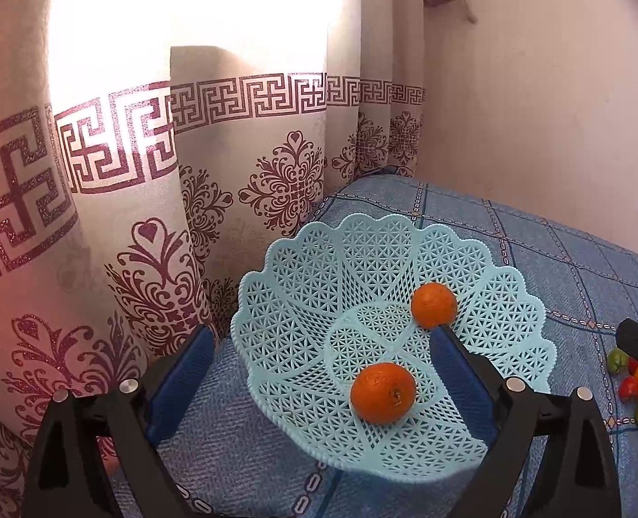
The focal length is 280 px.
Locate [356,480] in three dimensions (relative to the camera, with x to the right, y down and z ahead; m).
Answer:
(0.022, 0.129, 0.123)

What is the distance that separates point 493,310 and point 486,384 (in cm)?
15.7

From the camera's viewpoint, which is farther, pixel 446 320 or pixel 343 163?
pixel 343 163

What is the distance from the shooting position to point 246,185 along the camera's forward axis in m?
0.320

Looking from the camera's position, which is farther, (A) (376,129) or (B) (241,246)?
(A) (376,129)

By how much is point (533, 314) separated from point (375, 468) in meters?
0.156

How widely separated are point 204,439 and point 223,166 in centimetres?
27.1

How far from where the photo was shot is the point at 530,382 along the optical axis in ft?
0.408

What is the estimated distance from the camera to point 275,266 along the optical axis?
0.669 ft

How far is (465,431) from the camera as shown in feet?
0.405

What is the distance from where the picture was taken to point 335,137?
411 millimetres

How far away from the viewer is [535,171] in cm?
79.9

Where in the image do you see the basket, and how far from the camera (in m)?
[304,271], 0.224 m

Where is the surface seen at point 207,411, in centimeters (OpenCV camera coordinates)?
(-7.1, 9.8, 14.9)

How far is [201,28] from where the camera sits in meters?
0.189

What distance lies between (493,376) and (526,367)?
11.0cm

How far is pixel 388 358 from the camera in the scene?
0.190 metres

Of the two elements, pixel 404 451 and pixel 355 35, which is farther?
pixel 355 35
